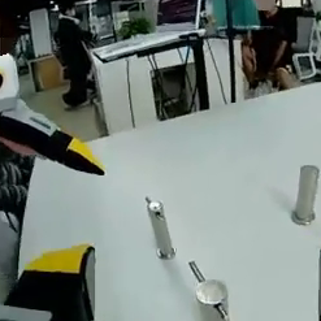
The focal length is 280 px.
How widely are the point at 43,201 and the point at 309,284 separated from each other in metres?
0.360

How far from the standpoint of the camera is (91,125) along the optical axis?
2968 millimetres

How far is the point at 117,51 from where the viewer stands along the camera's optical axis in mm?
586

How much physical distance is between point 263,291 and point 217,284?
82 mm

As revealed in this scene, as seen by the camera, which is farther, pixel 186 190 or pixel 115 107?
pixel 115 107

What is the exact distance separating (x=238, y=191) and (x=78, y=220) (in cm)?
20.7

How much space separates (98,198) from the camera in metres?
0.378

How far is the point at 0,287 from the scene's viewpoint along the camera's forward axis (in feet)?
0.825

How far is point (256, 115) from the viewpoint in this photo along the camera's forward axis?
55.2 cm

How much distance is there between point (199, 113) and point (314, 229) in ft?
1.341

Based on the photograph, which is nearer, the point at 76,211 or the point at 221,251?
the point at 221,251

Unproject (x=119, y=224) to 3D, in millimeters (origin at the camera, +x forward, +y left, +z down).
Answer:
(322, 50, 76)

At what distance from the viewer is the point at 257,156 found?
40.4 centimetres

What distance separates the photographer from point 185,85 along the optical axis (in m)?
2.468

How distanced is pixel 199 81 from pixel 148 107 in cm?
126.7

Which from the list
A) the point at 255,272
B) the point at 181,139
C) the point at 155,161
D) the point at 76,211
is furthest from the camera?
the point at 181,139

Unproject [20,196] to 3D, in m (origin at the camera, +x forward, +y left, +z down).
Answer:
(0.740, 0.417, 0.116)

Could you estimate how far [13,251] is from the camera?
306 millimetres

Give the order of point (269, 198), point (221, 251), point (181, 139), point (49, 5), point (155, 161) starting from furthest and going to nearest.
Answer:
point (49, 5) > point (181, 139) > point (155, 161) > point (269, 198) > point (221, 251)

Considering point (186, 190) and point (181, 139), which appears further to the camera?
point (181, 139)

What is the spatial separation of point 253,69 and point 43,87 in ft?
14.126

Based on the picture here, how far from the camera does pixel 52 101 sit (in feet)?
14.221

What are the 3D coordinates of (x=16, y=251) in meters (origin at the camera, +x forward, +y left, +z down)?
(0.310, 0.188, 0.121)
